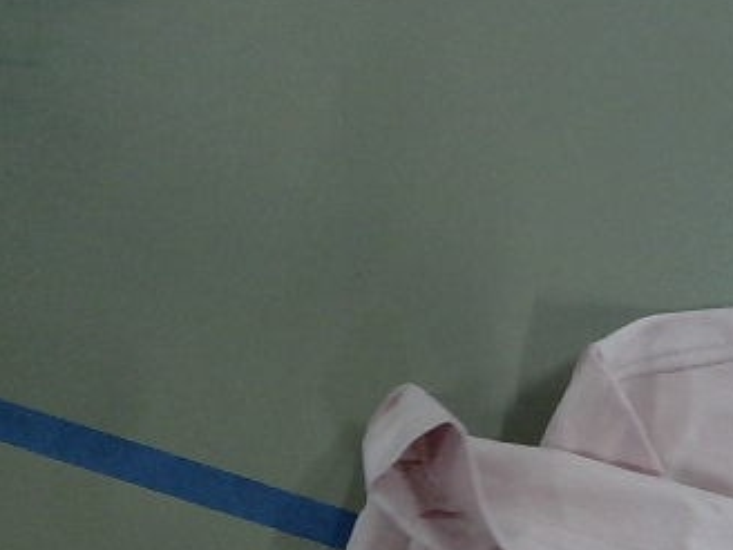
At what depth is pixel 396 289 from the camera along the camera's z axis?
0.926 ft

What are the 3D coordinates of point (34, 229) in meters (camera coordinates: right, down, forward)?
(-0.085, -0.012, 0.283)

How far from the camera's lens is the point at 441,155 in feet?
0.96

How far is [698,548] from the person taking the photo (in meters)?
0.26

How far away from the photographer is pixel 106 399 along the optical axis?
0.27 meters

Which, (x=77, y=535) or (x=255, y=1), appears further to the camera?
(x=255, y=1)

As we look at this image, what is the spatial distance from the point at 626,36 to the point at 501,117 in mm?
47

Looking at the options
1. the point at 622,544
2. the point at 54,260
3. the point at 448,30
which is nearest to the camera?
the point at 622,544

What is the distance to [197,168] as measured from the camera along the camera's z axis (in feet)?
0.95

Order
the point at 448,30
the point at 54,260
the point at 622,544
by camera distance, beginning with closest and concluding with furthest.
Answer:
the point at 622,544 → the point at 54,260 → the point at 448,30

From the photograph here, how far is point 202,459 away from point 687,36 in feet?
0.61

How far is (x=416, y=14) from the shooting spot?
30.5 cm

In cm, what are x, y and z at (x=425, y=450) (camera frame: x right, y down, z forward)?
(1.5, 4.5, 26.6)

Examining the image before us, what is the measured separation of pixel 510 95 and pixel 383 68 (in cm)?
3.7

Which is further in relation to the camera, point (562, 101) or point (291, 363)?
point (562, 101)

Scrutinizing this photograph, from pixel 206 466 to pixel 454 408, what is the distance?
65 millimetres

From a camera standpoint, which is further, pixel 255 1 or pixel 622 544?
pixel 255 1

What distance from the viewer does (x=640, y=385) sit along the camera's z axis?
274mm

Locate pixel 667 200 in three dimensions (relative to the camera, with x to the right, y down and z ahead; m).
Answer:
(0.086, -0.022, 0.292)

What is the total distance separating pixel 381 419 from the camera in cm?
27.1

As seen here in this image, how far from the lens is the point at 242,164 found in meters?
0.29

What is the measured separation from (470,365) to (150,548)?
3.64 inches

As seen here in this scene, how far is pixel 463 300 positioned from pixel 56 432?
10.9 centimetres
